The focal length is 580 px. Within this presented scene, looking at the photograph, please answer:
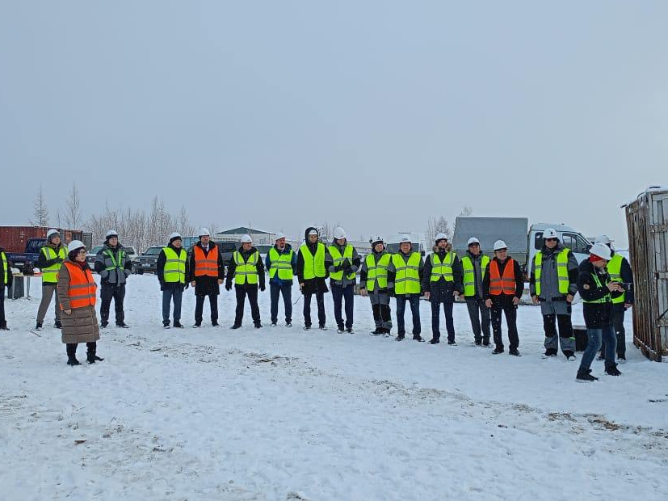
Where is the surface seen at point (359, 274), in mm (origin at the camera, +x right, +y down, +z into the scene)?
(553, 532, 12736)

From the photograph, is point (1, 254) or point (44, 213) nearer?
point (1, 254)

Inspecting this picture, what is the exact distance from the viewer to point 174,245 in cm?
1149

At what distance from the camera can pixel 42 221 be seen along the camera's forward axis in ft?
209

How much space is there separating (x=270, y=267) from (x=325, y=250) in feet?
3.81

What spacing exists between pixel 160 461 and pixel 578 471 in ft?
10.2

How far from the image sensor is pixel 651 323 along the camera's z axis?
8.37 metres

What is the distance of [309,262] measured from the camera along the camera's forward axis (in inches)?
445

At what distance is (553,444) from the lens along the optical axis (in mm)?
4792

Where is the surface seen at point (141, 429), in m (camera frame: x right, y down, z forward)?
(-1.69, 1.58, 5.06)

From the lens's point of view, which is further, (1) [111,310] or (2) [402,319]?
(1) [111,310]

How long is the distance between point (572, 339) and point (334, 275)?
4.44 m

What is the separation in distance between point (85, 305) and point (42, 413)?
2.42 metres

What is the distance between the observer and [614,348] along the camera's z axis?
7372 millimetres

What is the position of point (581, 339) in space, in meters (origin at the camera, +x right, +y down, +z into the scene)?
(3.86, 1.39, 8.99)

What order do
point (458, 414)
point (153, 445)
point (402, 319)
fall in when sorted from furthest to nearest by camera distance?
1. point (402, 319)
2. point (458, 414)
3. point (153, 445)

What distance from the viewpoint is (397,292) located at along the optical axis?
1053 cm

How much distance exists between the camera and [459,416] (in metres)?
5.61

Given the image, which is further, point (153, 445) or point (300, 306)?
point (300, 306)

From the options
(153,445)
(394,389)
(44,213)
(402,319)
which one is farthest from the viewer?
(44,213)

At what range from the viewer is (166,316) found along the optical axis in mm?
11487

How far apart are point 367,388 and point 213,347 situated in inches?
134

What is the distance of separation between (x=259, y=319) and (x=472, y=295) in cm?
424
